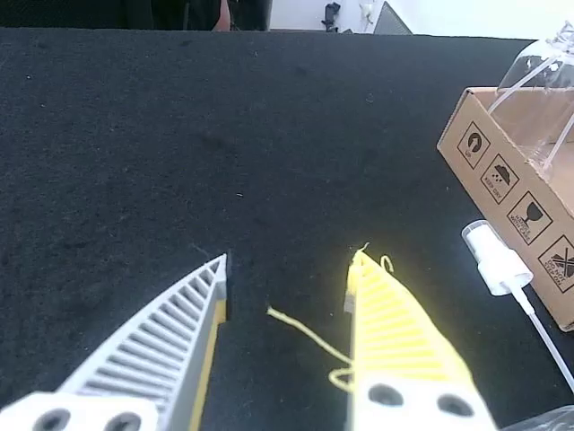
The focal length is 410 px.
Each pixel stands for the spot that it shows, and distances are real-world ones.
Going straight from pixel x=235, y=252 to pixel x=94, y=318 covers 3.2 inches.
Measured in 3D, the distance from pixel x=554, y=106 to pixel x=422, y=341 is 11.0 inches.
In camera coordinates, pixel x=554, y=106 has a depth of 11.5 inches.
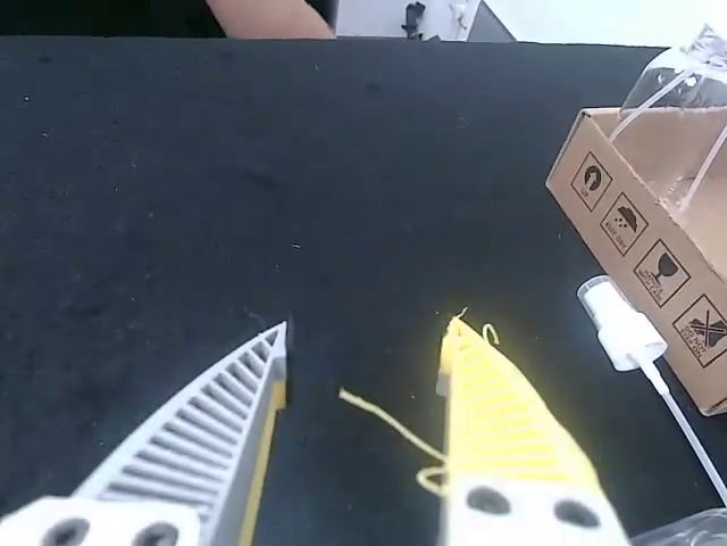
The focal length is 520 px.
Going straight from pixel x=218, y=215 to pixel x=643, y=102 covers 9.5 inches.
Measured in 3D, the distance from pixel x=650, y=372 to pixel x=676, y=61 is 6.0 inches.
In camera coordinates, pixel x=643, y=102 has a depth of 11.2 inches.
